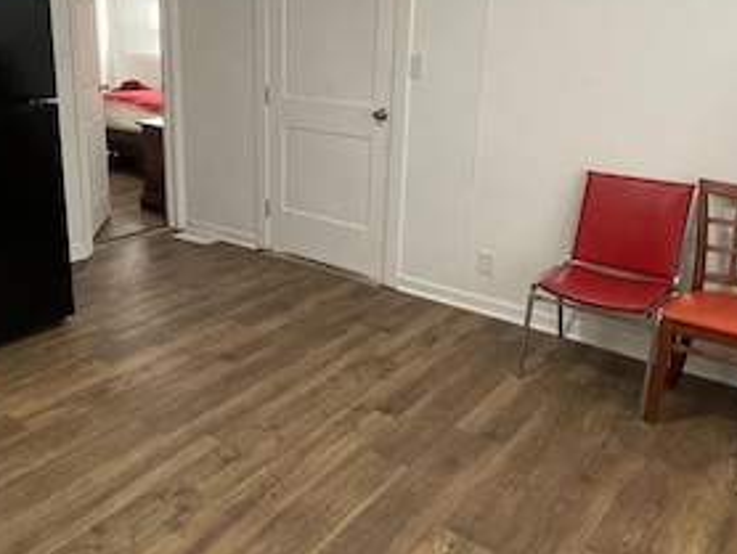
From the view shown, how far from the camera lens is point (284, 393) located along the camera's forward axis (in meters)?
2.82

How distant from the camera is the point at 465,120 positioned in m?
3.51

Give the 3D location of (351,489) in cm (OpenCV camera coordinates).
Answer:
(-8, 67, 230)

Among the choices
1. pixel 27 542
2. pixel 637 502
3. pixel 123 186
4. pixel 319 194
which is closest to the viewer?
pixel 27 542

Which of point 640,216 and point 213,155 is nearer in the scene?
point 640,216

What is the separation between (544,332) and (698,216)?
915 millimetres

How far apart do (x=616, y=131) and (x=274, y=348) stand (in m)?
1.79

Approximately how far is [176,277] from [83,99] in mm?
1260

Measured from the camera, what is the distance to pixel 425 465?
97.0 inches

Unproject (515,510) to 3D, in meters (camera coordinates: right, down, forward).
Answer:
(0.42, 0.71, 2.29)

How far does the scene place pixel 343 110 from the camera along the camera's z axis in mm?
3859

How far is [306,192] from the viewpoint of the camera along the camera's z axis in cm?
419

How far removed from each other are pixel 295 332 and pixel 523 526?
1.47 m

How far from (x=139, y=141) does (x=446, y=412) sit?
15.3 ft

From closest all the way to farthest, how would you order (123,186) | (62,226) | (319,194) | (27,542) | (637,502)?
(27,542) → (637,502) → (62,226) → (319,194) → (123,186)

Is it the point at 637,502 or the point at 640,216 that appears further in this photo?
the point at 640,216

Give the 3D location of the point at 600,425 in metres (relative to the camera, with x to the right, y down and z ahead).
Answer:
(0.83, 0.54, 2.80)

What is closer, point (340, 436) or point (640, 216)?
point (340, 436)

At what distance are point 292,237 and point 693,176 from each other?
223 centimetres

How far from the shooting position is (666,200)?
305cm

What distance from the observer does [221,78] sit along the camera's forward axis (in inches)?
168

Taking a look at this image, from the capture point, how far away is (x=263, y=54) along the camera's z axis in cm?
402

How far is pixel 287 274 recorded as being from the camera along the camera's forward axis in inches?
162
